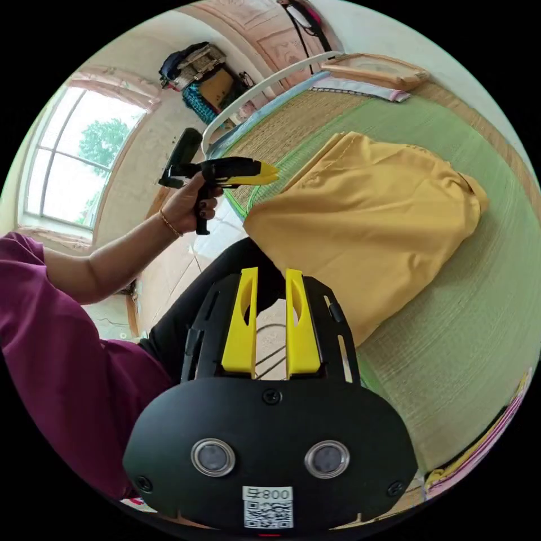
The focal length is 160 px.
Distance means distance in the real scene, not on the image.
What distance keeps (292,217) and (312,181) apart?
0.09 meters

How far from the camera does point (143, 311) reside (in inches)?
93.47

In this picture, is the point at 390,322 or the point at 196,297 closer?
the point at 390,322

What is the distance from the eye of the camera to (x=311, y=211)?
290mm

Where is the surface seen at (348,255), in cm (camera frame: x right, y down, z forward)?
(12.6, -3.6, 24.6)

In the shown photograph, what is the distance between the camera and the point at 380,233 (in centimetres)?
22.8

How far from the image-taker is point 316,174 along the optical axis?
0.947 feet

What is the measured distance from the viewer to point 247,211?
37.9cm

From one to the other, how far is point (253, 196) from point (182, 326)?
366 mm

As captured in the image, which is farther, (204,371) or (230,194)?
(230,194)

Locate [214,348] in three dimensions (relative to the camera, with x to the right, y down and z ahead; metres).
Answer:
(-0.027, 0.033, 0.065)

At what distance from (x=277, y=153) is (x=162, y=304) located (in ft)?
7.74

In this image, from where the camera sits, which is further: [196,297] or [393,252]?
[196,297]

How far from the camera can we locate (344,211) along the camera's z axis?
0.26 m

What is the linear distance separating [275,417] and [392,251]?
28.2 centimetres

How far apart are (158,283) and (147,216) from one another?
141.0 cm

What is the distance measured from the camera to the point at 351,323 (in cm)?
22.7

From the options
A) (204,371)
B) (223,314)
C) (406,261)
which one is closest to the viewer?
(204,371)

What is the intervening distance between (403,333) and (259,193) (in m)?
0.43

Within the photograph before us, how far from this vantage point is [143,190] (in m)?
1.98

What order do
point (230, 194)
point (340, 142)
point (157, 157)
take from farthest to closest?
point (157, 157), point (230, 194), point (340, 142)

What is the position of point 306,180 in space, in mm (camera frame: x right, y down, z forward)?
(71, -206, 298)

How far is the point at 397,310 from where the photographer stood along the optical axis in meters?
0.21
